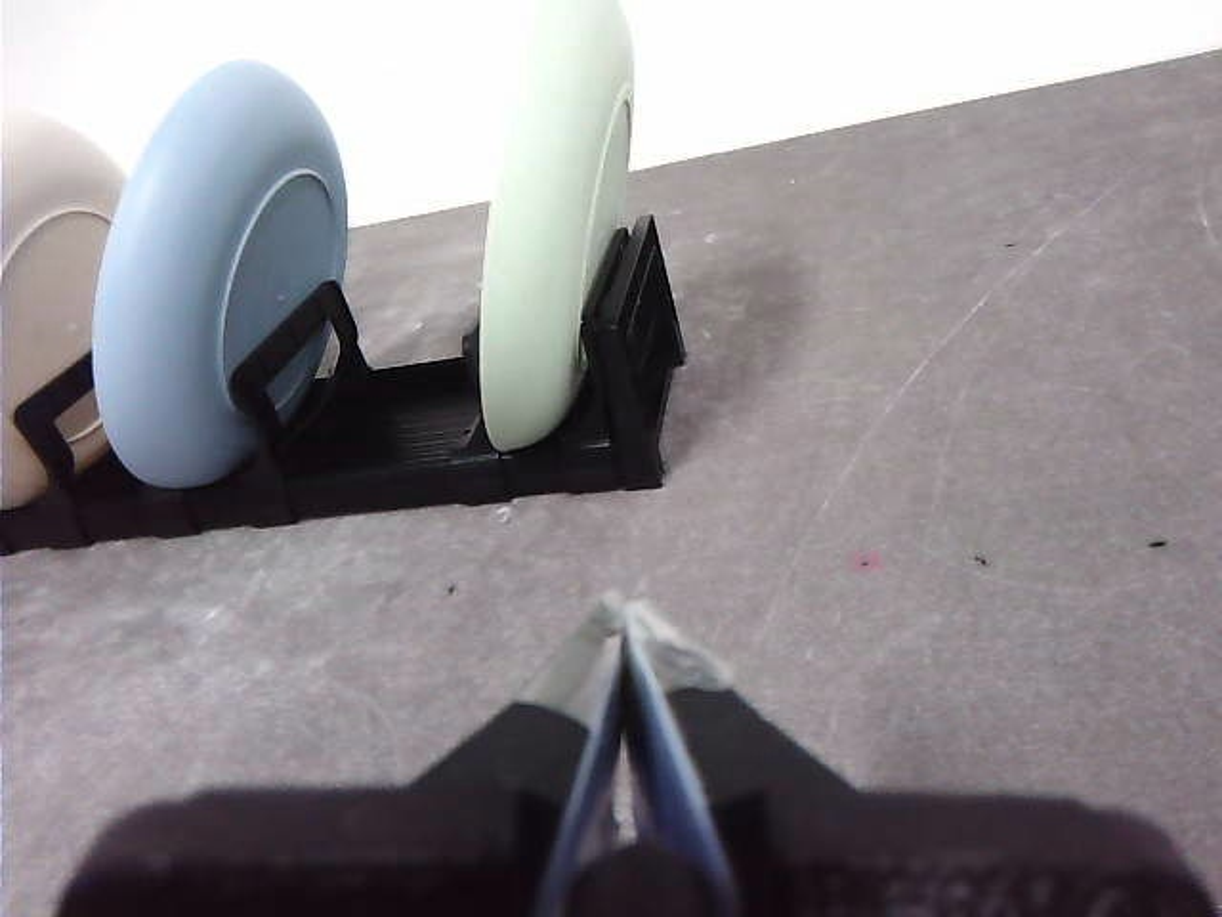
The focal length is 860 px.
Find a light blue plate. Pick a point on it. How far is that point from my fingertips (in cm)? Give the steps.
Where the fingertips would meet: pixel (625, 622), depth ≈ 13.4 cm
Light blue plate: pixel (231, 218), depth ≈ 33.8 cm
Forward = object depth - fingertip depth = 33.8 - 13.4 = 20.4 cm
Right of the fingertips ≈ -15.4 cm
Down from the fingertips ≈ -11.9 cm
Straight-line distance = √(forward² + right² + down²) = √(20.4² + (-15.4)² + (-11.9)²) = 28.2 cm
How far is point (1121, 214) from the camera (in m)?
0.464
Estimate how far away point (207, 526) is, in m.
0.422
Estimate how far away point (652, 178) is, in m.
0.727
